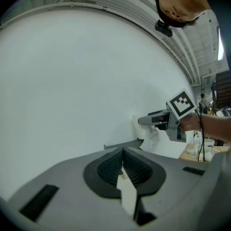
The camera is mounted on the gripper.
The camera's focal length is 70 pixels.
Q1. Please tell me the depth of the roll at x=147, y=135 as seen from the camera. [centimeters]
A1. Estimated at 23.9cm.

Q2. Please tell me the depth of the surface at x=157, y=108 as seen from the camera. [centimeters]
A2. Estimated at 40.4cm.

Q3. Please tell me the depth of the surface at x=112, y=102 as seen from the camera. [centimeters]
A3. Estimated at 27.9cm.

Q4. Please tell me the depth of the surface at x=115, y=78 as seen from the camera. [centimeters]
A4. Estimated at 29.5cm.

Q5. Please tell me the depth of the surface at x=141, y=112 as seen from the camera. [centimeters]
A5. Estimated at 33.7cm.

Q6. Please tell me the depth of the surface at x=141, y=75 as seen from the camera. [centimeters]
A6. Estimated at 37.1cm.

